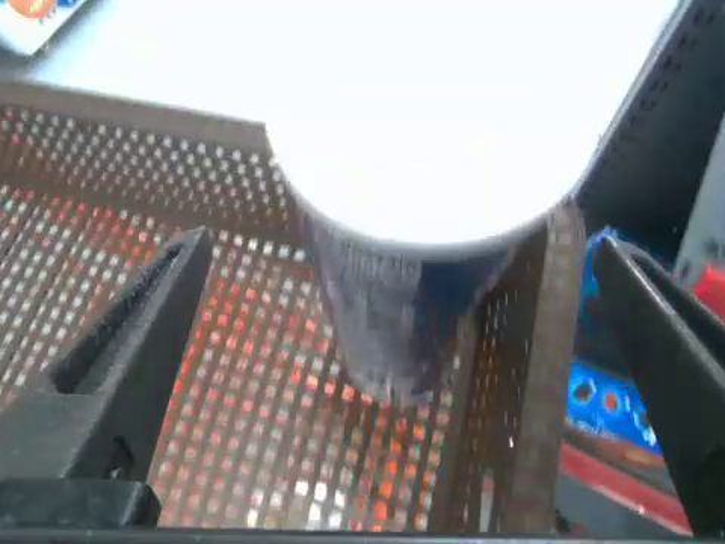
At what distance from the camera does the surface at (336,182) appear? Use centimeters. Number only.
9.2
Compute the norm of the vector from the surface at (168,445) to the surface at (311,290). Use centimeters. Number only.
11.6
How far does the camera sit from the surface at (168,445)? Use centimeters. Number only.
26.5
Checking: how far is the surface at (311,290) from my camera right now? Use centimeters. Number only.
29.9
I'd like the distance from the camera to the surface at (117,280). Use centimeters. Number only.
30.5
Length of the straight line joining the surface at (117,280) and the surface at (336,182)? Use centimeters. Number only.
26.0
